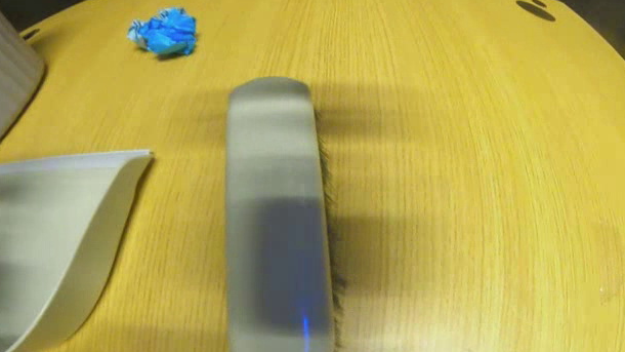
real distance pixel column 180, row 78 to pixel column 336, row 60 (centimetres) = 11.8
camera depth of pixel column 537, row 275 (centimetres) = 14.9
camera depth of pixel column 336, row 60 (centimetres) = 23.4
